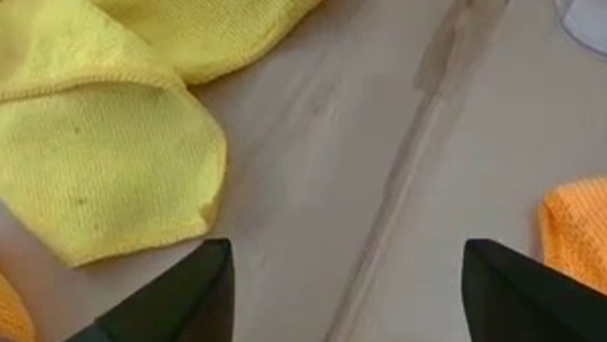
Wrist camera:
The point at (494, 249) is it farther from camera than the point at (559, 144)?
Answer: no
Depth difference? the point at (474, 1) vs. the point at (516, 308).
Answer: 189 mm
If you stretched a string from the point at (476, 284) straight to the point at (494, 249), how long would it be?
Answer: 6 mm
